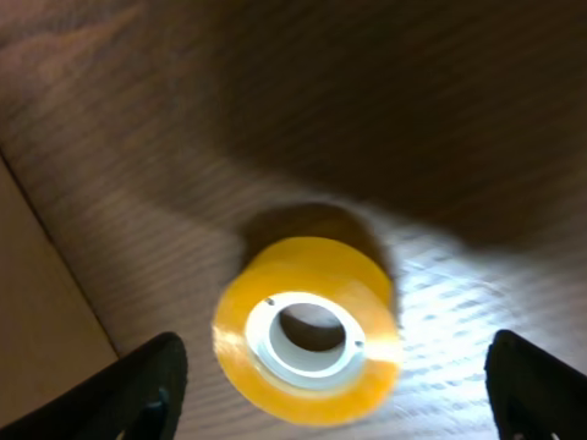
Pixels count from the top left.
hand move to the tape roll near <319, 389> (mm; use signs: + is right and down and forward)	-3, 26, 16
